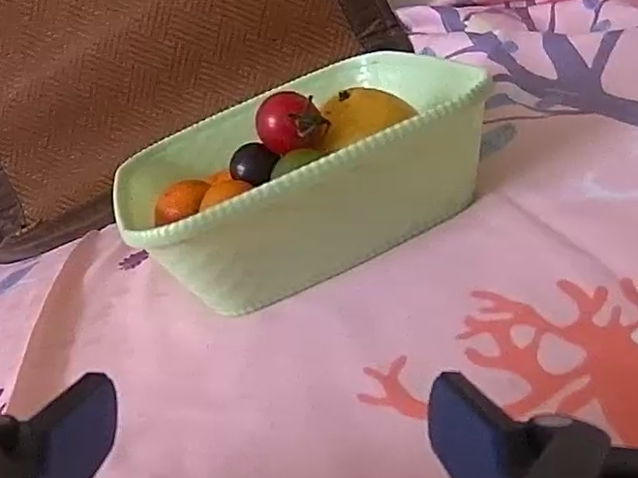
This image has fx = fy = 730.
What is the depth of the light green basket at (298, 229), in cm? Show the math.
True span: about 14.7 cm
Edge pixels: (150, 252), (484, 99)
Apparent span = sqrt((484 - 150)^2 + (252 - 99)^2) = 367 px
Depth = focal length * true span / apparent span = 730 * 14.7 / 367 = 29.2 cm
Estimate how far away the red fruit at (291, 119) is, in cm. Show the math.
True span: about 2.7 cm
Edge pixels: (255, 130), (319, 112)
Apparent span = sqrt((319 - 255)^2 + (130 - 112)^2) = 66 px
Depth = focal length * true span / apparent span = 730 * 2.7 / 66 = 29.9 cm
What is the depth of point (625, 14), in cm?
48.4
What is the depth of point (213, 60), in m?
0.574
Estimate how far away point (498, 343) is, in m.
0.224
